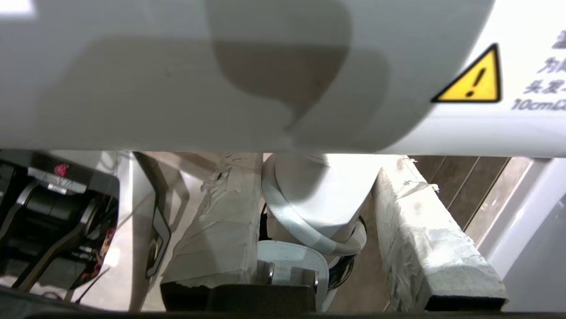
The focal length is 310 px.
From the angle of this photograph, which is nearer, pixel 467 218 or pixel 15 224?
pixel 467 218

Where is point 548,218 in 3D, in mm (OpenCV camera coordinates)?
(434, 97, 493)

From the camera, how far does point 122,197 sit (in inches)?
30.66

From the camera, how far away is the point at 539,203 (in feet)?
1.58

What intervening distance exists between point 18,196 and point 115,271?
29.1 cm

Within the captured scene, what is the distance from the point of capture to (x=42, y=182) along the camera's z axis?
0.75m

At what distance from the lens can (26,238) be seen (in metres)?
0.78

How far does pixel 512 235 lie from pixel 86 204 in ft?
3.00

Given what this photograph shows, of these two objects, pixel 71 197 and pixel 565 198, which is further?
pixel 71 197

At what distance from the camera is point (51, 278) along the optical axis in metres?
0.79

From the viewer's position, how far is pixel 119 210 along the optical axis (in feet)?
2.60

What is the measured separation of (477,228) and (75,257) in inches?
35.93

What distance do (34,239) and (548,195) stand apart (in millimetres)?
1101

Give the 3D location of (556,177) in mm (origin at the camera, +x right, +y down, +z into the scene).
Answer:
(431, 29, 476)

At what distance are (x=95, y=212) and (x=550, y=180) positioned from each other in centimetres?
95.7

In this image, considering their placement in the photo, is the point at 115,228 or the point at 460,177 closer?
the point at 460,177

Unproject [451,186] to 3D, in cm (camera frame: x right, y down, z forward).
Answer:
(31.6, 5.1, 57.2)

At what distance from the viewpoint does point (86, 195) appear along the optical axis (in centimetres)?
78.0

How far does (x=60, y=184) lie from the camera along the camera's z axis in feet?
2.44

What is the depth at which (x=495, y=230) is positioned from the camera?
19.36 inches

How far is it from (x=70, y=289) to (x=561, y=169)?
108.2cm
